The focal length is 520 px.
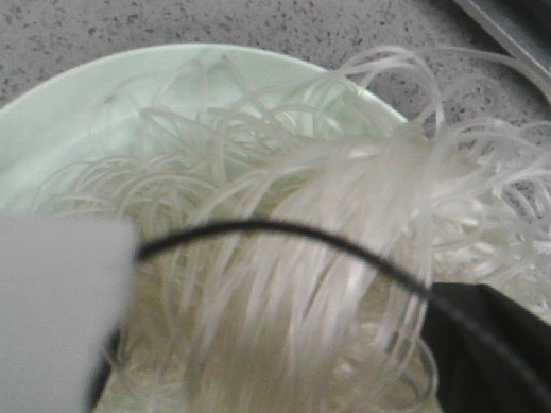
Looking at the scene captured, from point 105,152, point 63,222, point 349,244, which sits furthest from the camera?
point 105,152

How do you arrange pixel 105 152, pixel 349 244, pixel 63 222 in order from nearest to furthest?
pixel 63 222 < pixel 349 244 < pixel 105 152

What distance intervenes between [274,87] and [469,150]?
71 millimetres

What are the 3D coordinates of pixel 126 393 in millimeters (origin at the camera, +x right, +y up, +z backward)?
(-35, -44, -125)

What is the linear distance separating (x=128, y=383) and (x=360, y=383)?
2.19 inches

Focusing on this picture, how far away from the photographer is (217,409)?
0.362ft

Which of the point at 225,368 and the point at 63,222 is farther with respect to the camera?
the point at 225,368

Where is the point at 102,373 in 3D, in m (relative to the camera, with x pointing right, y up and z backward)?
(-0.027, -0.026, -0.082)

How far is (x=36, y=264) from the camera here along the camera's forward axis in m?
0.080

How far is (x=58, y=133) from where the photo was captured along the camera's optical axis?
170mm

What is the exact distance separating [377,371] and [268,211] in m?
0.042

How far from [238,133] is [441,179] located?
0.225 feet

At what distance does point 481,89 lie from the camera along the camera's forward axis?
0.195m

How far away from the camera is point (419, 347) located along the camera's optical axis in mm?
105

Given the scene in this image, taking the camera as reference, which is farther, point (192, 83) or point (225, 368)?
point (192, 83)

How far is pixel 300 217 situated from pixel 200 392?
43 mm

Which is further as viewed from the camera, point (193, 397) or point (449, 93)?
point (449, 93)

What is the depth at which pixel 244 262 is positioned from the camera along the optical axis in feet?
0.345

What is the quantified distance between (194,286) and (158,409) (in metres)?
0.032

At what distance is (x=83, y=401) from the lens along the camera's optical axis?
76 millimetres

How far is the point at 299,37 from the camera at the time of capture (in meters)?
0.194

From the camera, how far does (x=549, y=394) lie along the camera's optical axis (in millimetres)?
78

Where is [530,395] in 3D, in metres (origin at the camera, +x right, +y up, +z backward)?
(0.038, -0.028, -0.079)
